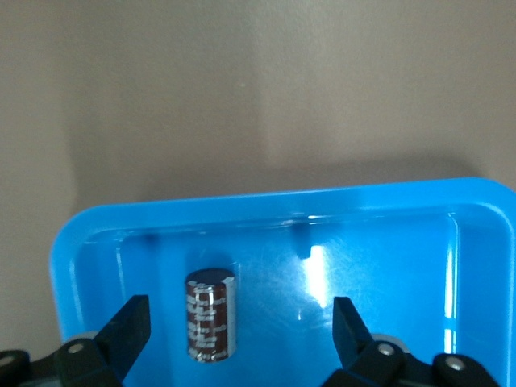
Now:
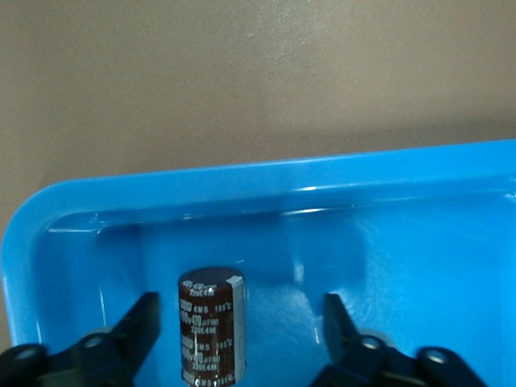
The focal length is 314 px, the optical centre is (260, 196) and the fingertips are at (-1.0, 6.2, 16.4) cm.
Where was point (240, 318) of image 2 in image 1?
[232, 309]
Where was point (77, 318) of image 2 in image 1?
[106, 304]
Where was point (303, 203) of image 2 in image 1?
[287, 220]
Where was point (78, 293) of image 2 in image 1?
[106, 287]
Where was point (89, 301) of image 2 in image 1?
[115, 293]
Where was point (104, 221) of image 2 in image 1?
[126, 232]
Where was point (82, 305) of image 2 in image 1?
[109, 295]
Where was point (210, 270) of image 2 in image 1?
[210, 271]
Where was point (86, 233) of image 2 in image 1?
[113, 241]
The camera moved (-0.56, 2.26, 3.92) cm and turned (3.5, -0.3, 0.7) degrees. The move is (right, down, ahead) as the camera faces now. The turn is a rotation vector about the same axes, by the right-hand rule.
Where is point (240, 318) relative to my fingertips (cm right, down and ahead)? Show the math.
Same point in image 1: (232, 309)
Lens distortion: small
Without the rotation = (232, 309) rotated by (-3.5, 0.3, -0.7) degrees = (235, 331)
Disparity in y = 331 − 318 = 13 px
Pixels from centre = 331 − 196 = 135 px
Depth = (focal length × move down − pixels from centre × move ahead) ÷ disparity = (314 × 2.26 − 135 × 3.92) ÷ 13 = (709.64 − 529.2) ÷ 13 = 180.44 ÷ 13 = 13.9 cm
Right of the camera = (x − centre x) × depth ÷ focal length = (240 − 260) × 13.9 ÷ 314 = -0.9 cm
Down from the camera = (y − centre y) × depth ÷ focal length = (318 − 196) × 13.9 ÷ 314 = 5.4 cm
Offset = (right, down, depth) − fingertips = (-0.9, 5.4, 13.9) − (-1.0, 6.2, 16.4) = (0.1, -0.8, -2.5) cm
Would the fingertips close on that exact spot? maybe
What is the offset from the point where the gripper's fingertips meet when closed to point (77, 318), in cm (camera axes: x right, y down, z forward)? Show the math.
Same point in image 1: (106, 304)
Lens distortion: small
Without the rotation = (106, 304) rotated by (-3.5, 0.3, -0.7) degrees = (106, 328)
Disparity in x = 106 − 77 = 29 px
Pixels from centre = 106 − 260 = -154 px
Depth = (focal length × move right − pixels from centre × move ahead) ÷ disparity = (314 × (-0.56) − (-154) × 3.92) ÷ 29 = (-175.84 − (-603.68)) ÷ 29 = 427.84 ÷ 29 = 14.8 cm
Right of the camera = (x − centre x) × depth ÷ focal length = (77 − 260) × 14.8 ÷ 314 = -8.6 cm
Down from the camera = (y − centre y) × depth ÷ focal length = (318 − 196) × 14.8 ÷ 314 = 5.8 cm
Offset = (right, down, depth) − fingertips = (-8.6, 5.8, 14.8) − (-1.0, 6.2, 16.4) = (-7.6, -0.4, -1.6) cm
Would the fingertips close on that exact spot? no
